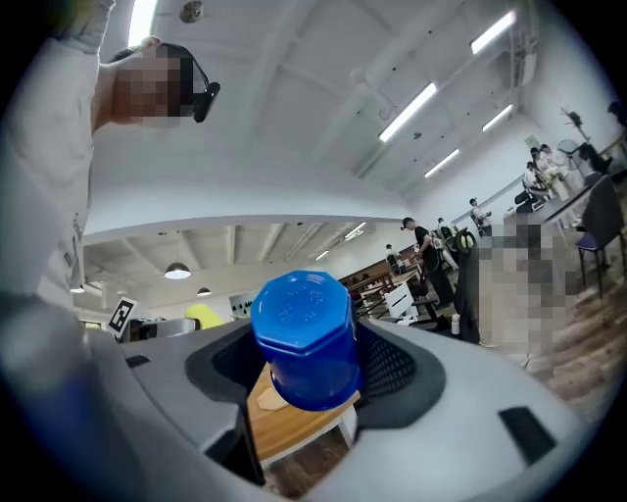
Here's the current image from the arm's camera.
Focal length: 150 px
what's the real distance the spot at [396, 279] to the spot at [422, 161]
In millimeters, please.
Roughly 4068 mm.

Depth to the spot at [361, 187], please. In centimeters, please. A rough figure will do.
Roughly 355 cm.

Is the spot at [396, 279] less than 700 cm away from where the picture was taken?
Yes.

